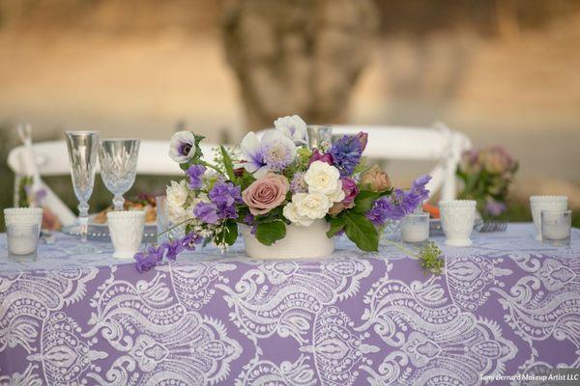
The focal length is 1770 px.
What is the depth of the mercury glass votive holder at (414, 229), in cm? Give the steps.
Opposite edges: (414, 213), (414, 243)
True size ≈ 5.7 cm
Apparent size = 243 − 213 = 30 px
Depth = focal length × true size / apparent size = 1770 × 5.7 / 30 = 336.3 cm
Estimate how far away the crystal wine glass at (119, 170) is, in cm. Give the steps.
Opposite edges: (119, 138), (119, 211)
True size ≈ 13.7 cm
Apparent size = 211 − 138 = 73 px
Depth = focal length × true size / apparent size = 1770 × 13.7 / 73 = 332.2 cm
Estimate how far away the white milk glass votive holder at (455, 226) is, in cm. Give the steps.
Opposite edges: (457, 199), (457, 246)
True size ≈ 8.9 cm
Apparent size = 246 − 199 = 47 px
Depth = focal length × true size / apparent size = 1770 × 8.9 / 47 = 335.2 cm
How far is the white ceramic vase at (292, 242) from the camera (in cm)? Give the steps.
Opposite edges: (244, 245), (334, 239)
True size ≈ 16.0 cm
Apparent size = √((334 − 244)² + (245 − 239)²) = 90 px
Depth = focal length × true size / apparent size = 1770 × 16.0 / 90 = 314.7 cm
